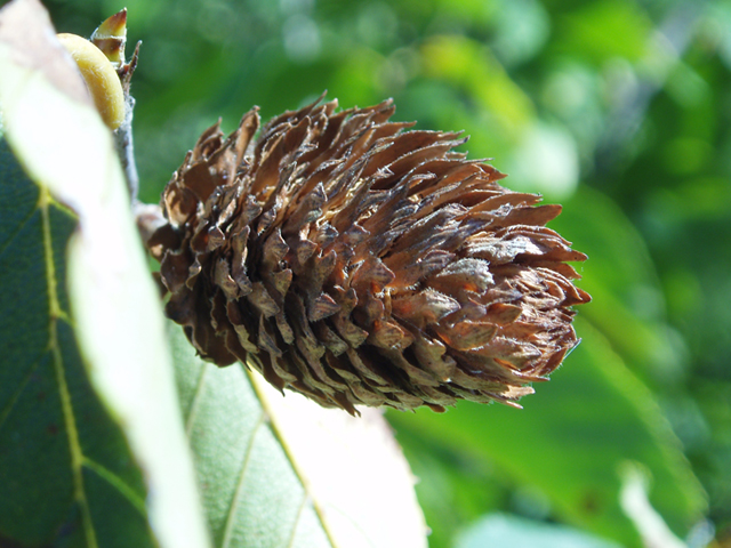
Does the seed cone at x=363, y=262 measure wider than 0.031 m across? True or false?
False
